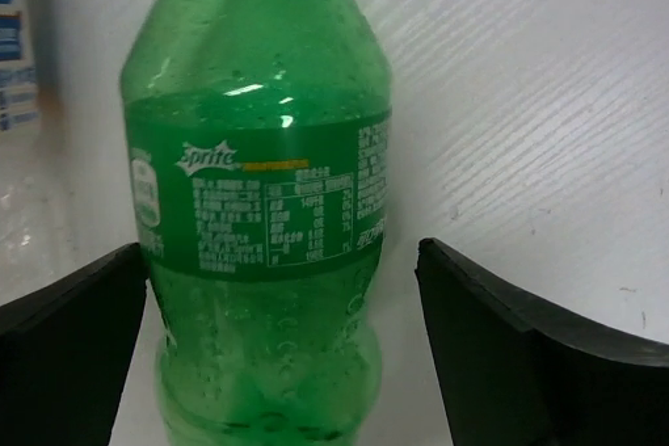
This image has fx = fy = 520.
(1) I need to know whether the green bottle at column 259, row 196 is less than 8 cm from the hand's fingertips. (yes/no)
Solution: Yes
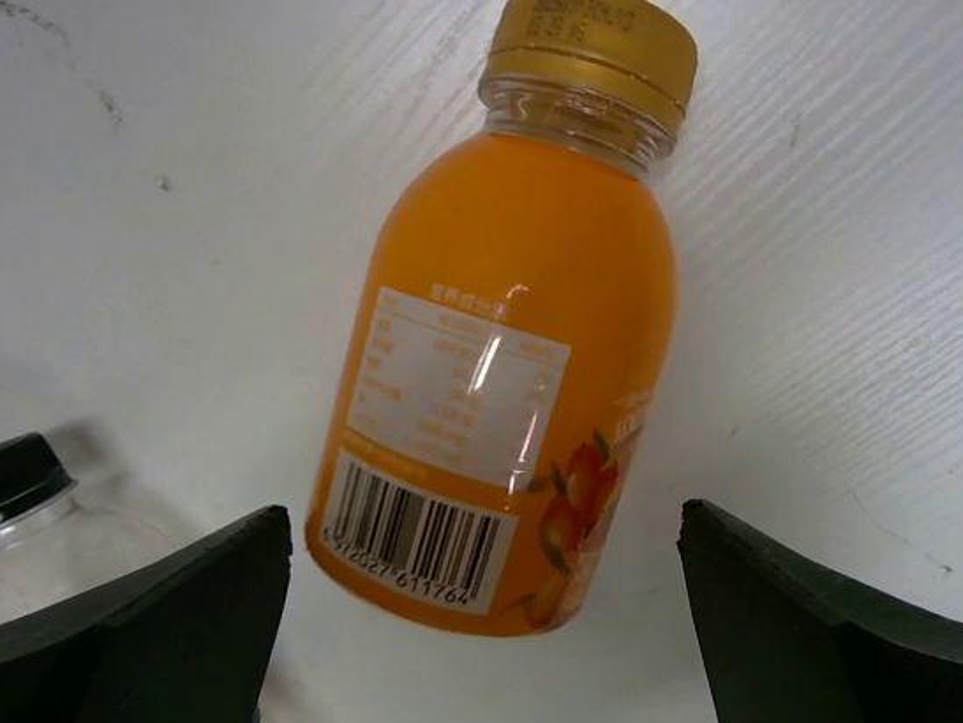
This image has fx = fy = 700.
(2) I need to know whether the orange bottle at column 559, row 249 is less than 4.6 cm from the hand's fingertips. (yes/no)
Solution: No
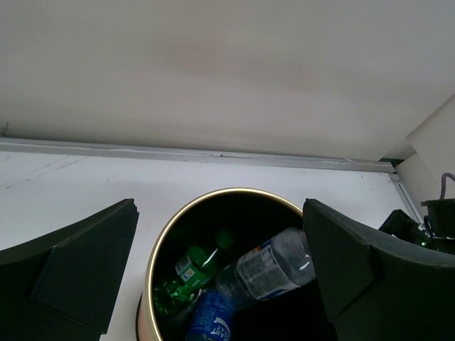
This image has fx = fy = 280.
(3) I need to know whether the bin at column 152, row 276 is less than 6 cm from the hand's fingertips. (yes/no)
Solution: No
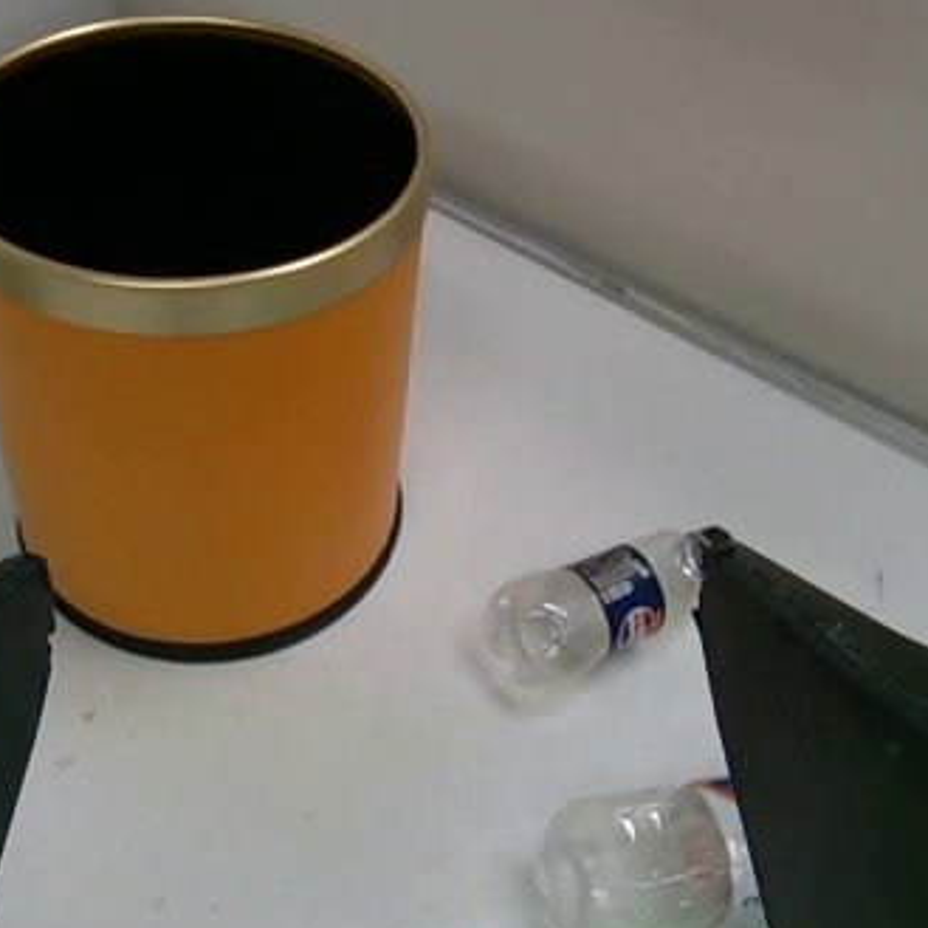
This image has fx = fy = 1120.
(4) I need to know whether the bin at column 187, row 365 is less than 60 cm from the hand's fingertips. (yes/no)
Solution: Yes
